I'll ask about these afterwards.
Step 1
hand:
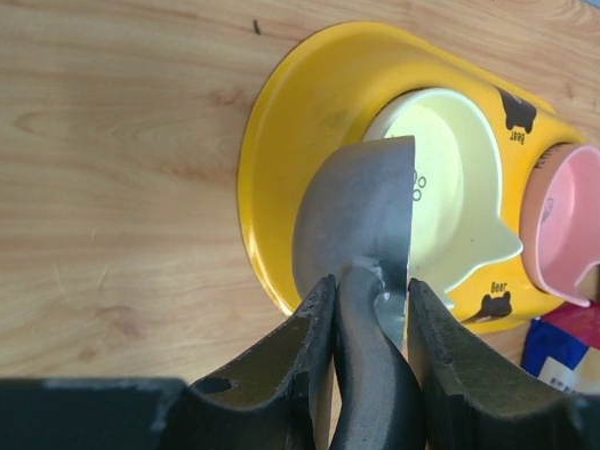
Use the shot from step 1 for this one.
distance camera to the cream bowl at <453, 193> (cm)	32.9
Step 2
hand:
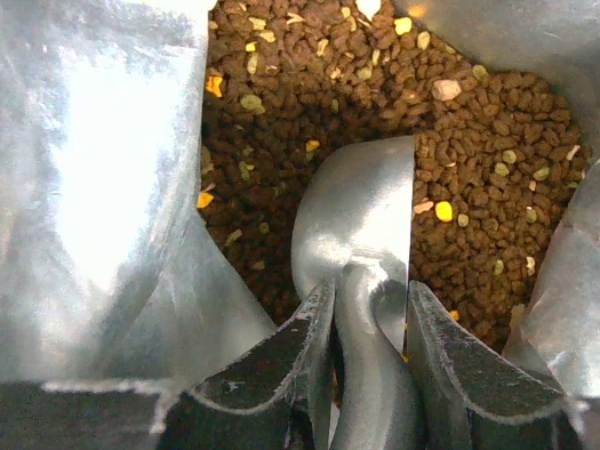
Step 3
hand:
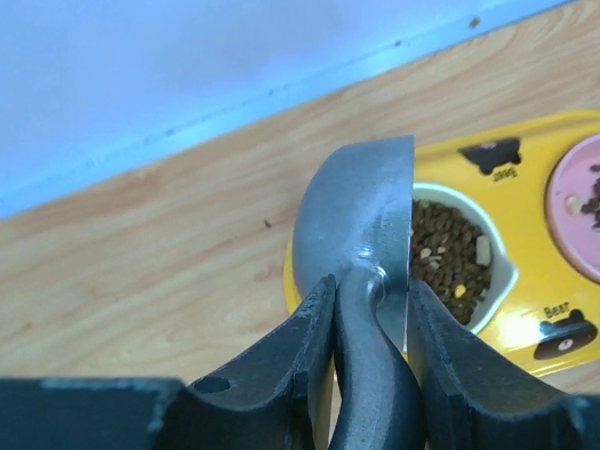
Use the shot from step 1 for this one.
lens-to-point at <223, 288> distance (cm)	27.9
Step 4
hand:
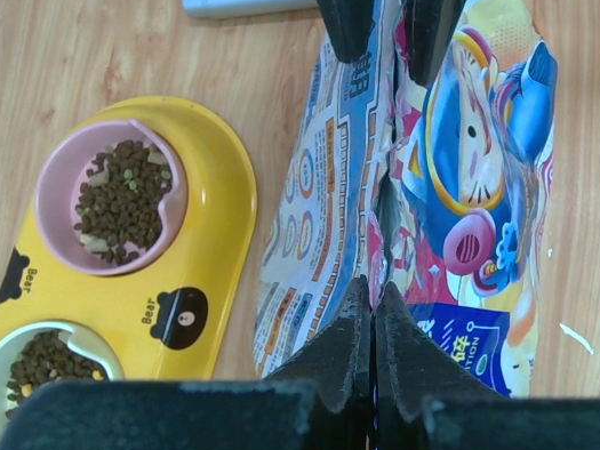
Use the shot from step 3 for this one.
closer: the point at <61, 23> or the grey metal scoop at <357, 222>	grey metal scoop at <357, 222>
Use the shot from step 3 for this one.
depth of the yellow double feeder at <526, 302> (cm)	34.8
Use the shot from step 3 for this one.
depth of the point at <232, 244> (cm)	42.8
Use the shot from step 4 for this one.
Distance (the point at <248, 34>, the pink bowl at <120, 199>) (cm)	18.9
